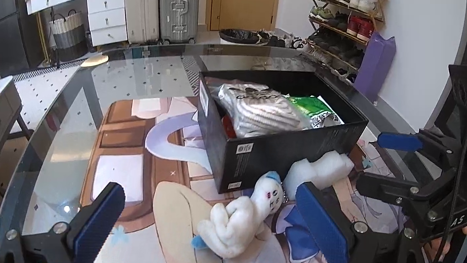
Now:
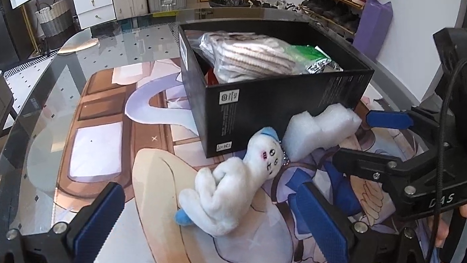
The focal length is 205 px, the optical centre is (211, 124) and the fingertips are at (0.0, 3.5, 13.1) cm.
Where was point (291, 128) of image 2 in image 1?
[291, 172]
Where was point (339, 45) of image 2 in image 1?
[340, 96]
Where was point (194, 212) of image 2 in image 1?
[210, 239]
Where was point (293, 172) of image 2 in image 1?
[291, 208]
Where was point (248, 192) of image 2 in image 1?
[254, 224]
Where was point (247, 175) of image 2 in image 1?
[253, 211]
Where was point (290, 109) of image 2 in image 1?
[292, 155]
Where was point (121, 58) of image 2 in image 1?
[130, 81]
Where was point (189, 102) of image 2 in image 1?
[205, 142]
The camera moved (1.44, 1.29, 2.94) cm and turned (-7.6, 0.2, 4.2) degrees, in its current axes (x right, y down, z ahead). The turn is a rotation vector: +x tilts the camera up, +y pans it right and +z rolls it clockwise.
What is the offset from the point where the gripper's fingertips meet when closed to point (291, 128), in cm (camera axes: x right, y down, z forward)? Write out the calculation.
Same point in image 1: (291, 172)
Lens distortion: too large to triangulate
Estimated depth ~ 15.6 cm
Right of the camera ~ 6.5 cm
Down from the camera ~ 0.4 cm
Offset = (right, down, depth) - fingertips = (6.5, 0.4, 15.6) - (0.0, 3.5, 13.1) = (6.5, -3.1, 2.5) cm
Between the fingers? no
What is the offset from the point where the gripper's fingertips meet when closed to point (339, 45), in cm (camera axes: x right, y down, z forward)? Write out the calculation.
Same point in image 1: (340, 96)
Lens distortion: too large to triangulate
Estimated depth ~ 18.6 cm
Right of the camera ~ 14.6 cm
Down from the camera ~ -8.9 cm
Offset = (right, down, depth) - fingertips = (14.6, -8.9, 18.6) - (0.0, 3.5, 13.1) = (14.6, -12.4, 5.5) cm
Between the fingers? no
